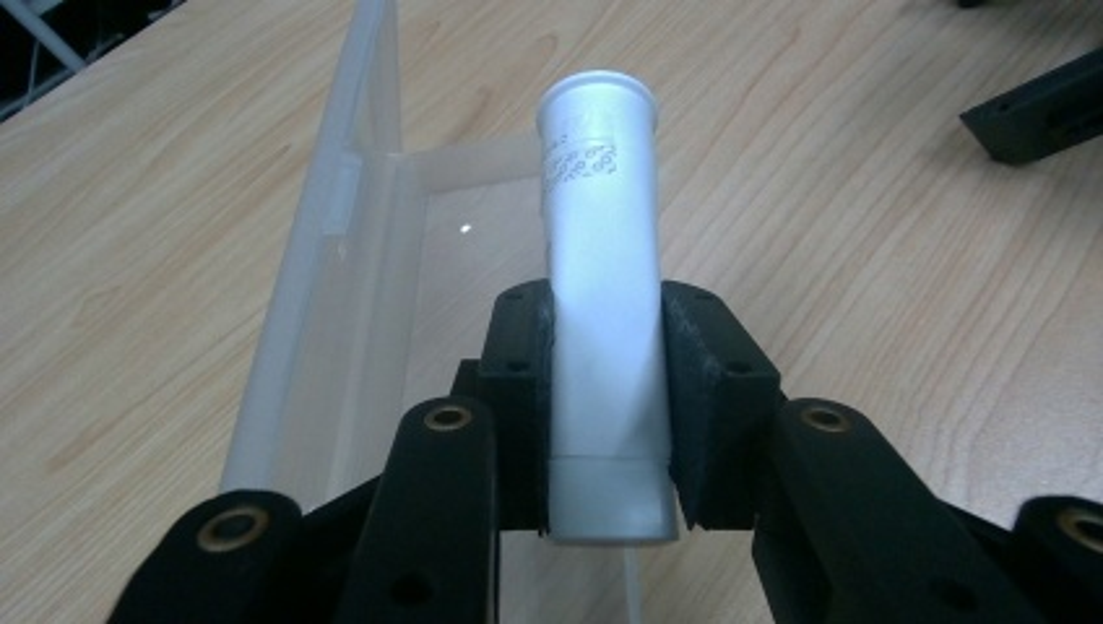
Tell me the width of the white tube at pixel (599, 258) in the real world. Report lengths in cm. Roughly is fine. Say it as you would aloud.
Two centimetres
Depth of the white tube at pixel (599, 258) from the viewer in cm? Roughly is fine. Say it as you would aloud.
Ten centimetres
